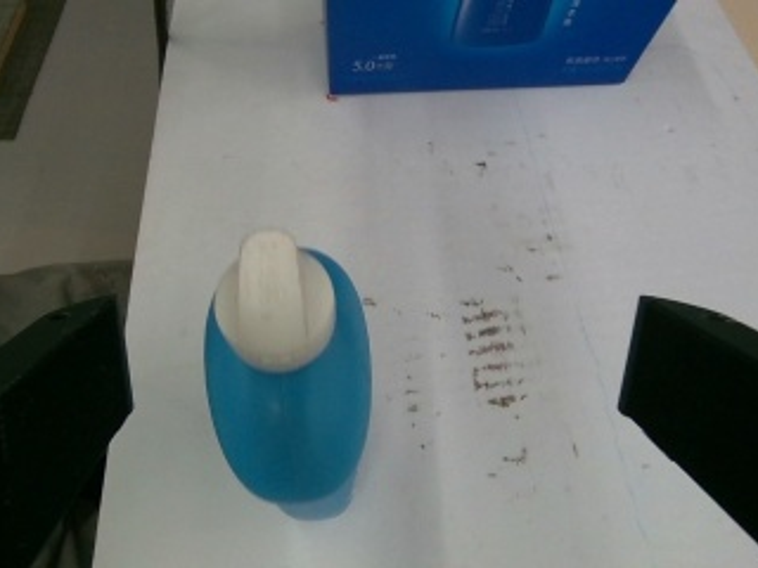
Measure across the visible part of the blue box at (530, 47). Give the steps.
True size ≈ 24.1 cm
Edges: (328, 47), (643, 47)
Size in the image = 643 − 328 = 315 px
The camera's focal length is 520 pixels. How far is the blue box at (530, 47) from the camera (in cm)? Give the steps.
Distance from the camera = focal length × true size / size in the image = 520 × 24.1 / 315 = 39.8 cm
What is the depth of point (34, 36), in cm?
147.4
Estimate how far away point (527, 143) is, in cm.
39.9
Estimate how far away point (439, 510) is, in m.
0.286
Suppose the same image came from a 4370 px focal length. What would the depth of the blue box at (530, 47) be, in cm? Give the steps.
Distance from the camera = focal length × true size / size in the image = 4370 × 24.1 / 315 = 334.3 cm
